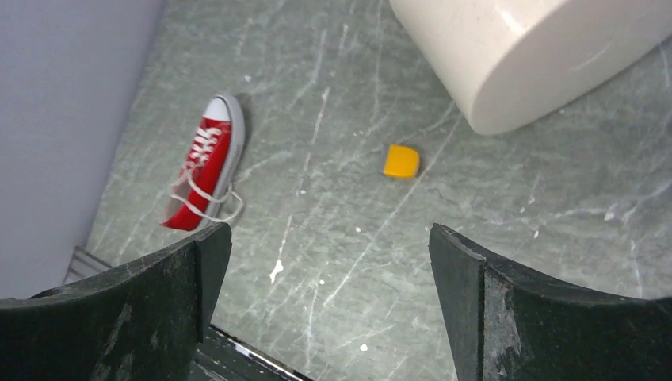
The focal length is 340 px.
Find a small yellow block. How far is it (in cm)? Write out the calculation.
Location: (399, 156)
Edge pixels: (384, 160), (419, 164)
Size in the image = √((419 − 384)² + (164 − 160)²) = 35 px
True size ≈ 4.8 cm
Depth = focal length × true size ÷ size in the image = 340 × 4.8 ÷ 35 = 46.6 cm
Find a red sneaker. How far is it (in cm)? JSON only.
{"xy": [201, 190], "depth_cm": 57.1}
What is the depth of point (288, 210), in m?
0.554
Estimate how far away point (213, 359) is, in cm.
56.4
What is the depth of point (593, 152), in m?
0.395
